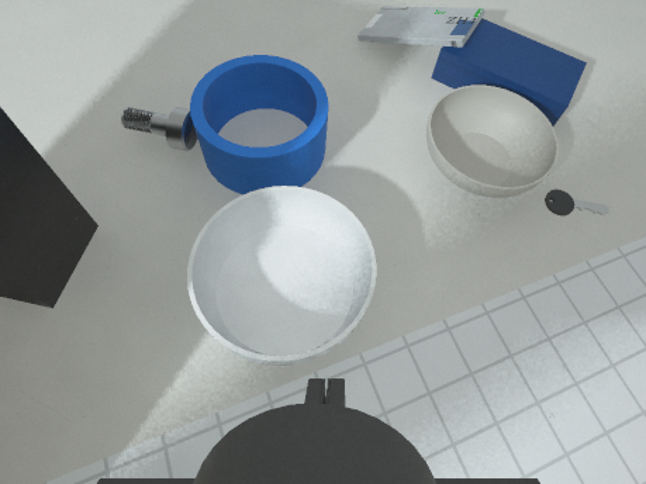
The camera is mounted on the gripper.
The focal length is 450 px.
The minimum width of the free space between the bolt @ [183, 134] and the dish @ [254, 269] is 7.6 cm.
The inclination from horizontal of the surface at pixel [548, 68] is 0 degrees.
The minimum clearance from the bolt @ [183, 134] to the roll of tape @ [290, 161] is 0.4 cm.
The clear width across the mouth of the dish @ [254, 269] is 10.0 cm.
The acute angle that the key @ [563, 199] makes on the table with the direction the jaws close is 18 degrees.
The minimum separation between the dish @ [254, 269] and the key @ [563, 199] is 15.4 cm.
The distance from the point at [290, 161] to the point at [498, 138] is 17.5 cm.
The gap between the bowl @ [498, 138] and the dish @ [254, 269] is 8.1 cm.
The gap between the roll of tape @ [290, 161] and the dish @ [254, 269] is 1.9 cm.
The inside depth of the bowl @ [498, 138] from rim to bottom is 3.1 cm.
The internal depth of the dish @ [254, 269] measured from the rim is 3.5 cm.
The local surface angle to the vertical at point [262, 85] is 0 degrees.
